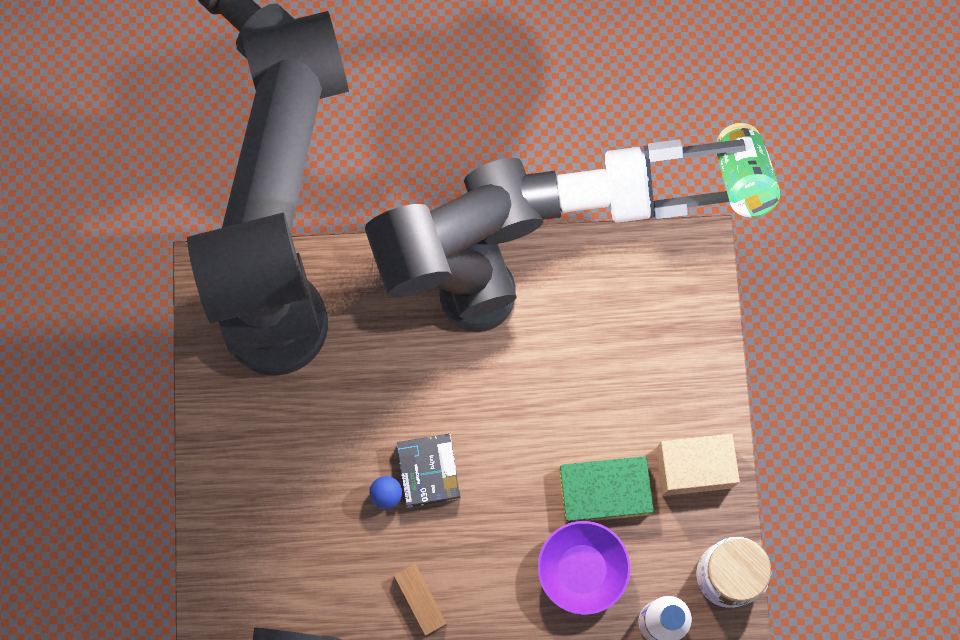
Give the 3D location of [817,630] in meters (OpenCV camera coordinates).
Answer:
(0.572, 0.526, 2.670)

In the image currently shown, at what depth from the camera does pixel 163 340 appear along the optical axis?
2778 mm

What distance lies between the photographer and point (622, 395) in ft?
6.925

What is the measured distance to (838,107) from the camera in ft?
9.472

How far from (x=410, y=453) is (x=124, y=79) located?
117.4 cm

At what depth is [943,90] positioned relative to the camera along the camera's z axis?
2896 mm

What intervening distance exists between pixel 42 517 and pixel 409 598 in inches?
37.18

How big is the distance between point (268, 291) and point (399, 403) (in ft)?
1.129

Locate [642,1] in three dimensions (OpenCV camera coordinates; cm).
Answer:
(30.3, -59.3, 293.3)

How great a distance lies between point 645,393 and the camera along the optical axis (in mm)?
2112

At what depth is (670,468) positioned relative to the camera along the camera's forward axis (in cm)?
202.4

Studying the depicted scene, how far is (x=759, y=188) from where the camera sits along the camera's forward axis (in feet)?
6.277

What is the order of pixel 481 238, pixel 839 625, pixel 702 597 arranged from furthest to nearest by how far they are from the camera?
pixel 839 625 > pixel 702 597 > pixel 481 238

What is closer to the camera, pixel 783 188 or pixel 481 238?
pixel 481 238

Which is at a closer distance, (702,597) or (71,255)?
(702,597)

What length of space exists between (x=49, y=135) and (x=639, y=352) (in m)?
1.300

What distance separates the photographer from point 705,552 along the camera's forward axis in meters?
2.038
